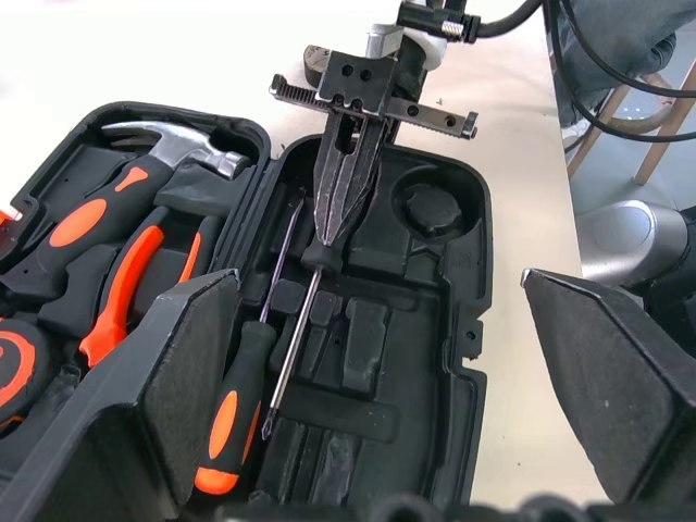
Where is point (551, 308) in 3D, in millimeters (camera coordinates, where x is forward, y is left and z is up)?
(90, -43, -10)

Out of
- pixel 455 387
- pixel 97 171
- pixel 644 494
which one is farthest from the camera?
pixel 97 171

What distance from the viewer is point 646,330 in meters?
0.068

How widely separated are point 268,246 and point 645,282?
403mm

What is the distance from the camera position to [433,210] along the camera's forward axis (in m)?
0.256

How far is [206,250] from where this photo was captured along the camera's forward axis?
0.758 ft

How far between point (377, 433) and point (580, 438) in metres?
0.138

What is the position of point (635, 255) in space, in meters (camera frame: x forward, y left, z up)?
(0.424, -0.284, 0.006)

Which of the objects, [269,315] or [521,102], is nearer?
[269,315]

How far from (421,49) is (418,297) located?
0.127 metres

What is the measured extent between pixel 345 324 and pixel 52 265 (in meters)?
0.157

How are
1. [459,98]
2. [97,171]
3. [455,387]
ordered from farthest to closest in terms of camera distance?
[459,98] → [97,171] → [455,387]

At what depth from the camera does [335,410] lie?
0.679 feet

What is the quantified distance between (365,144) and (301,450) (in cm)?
15.0

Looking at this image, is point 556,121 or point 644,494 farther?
point 556,121

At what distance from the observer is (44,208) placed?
0.240 meters

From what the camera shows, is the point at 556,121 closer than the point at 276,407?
No

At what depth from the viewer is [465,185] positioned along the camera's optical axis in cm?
26.3

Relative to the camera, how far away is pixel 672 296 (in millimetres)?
409

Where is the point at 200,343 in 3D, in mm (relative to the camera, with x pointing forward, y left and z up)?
(77, 27, -15)

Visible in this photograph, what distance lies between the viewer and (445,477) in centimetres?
18.4

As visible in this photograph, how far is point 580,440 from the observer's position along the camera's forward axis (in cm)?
7.8

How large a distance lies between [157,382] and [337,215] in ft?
0.556
